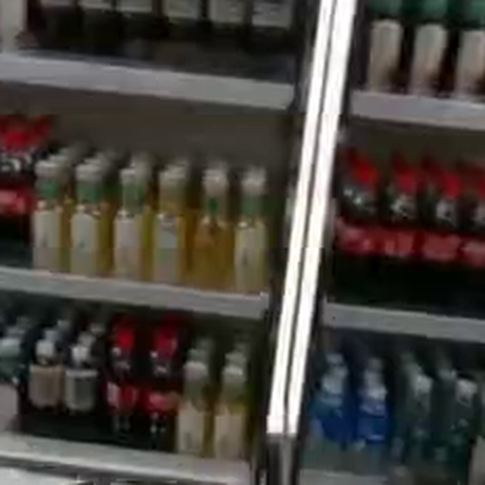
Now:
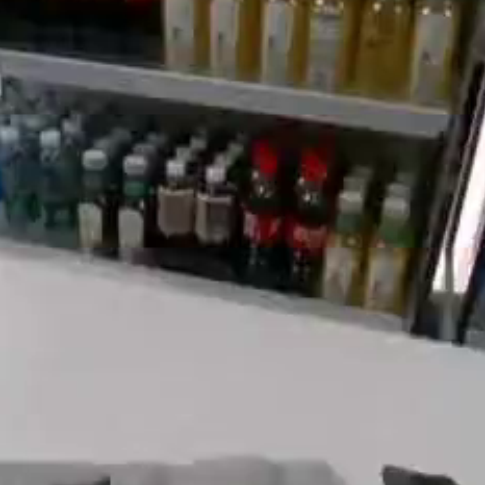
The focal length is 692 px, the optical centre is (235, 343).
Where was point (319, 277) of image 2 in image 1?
[174, 435]
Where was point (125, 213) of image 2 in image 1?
[0, 388]
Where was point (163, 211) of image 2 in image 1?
[34, 385]
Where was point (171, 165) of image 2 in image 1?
[41, 345]
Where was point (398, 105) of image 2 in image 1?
[229, 294]
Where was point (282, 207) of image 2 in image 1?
[139, 377]
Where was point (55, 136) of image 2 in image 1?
out of view
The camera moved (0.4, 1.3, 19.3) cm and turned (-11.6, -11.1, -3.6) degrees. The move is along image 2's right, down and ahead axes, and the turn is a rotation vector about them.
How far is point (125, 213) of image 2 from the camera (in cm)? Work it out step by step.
Same point in image 1: (0, 388)
Lens distortion: small
Corrected for the turn = (0, 388) rotated by (11.6, 11.1, 3.6) degrees = (143, 238)
Parallax in y = 238 - 213 = 25 px
Pixels from centre = 238 - 343 = -105 px
Depth = (focal length * move down - pixels from centre * move ahead) / parallax = (692 * 1.3 - (-105) * 19.3) / 25 = (899.6 - (-2026.5)) / 25 = 2926.1 / 25 = 117.0 cm
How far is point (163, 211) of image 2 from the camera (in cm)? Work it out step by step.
Same point in image 1: (34, 385)
Lens distortion: small
Corrected for the turn = (34, 385) rotated by (11.6, 11.1, 3.6) degrees = (175, 237)
Parallax in y = 237 - 211 = 26 px
Pixels from centre = 237 - 343 = -106 px
Depth = (focal length * move down - pixels from centre * move ahead) / parallax = (692 * 1.3 - (-106) * 19.3) / 26 = (899.6 - (-2045.8)) / 26 = 2945.4 / 26 = 113.3 cm
